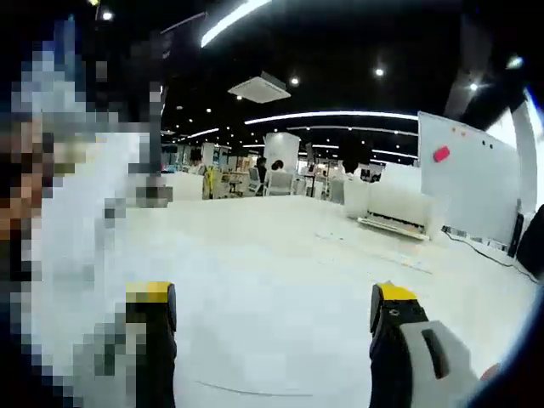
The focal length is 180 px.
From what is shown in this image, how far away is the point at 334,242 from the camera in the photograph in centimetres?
37.5

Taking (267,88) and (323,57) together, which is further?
(267,88)

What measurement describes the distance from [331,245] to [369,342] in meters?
0.249

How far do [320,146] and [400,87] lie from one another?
344.9 centimetres

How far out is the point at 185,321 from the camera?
12.4 cm

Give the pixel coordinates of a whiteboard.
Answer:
[472, 183]

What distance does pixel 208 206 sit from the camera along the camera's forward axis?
22.82 inches

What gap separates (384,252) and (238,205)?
1.640 ft

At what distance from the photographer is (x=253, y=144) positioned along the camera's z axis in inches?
205.31

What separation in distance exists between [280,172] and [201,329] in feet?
10.353

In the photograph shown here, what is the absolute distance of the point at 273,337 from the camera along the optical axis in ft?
0.410

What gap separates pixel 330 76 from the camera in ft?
8.407

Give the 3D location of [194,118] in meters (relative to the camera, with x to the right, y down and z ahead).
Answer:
(-2.486, -2.760, 4.745)

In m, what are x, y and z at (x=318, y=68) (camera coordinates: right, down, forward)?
(0.790, -2.417, 2.370)

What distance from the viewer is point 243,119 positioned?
4.920 meters

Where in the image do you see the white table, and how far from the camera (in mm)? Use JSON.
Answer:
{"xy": [280, 272], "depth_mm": 239}

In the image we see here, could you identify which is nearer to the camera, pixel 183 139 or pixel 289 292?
pixel 289 292

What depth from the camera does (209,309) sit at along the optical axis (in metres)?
0.148

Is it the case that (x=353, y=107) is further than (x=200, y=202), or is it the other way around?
(x=353, y=107)
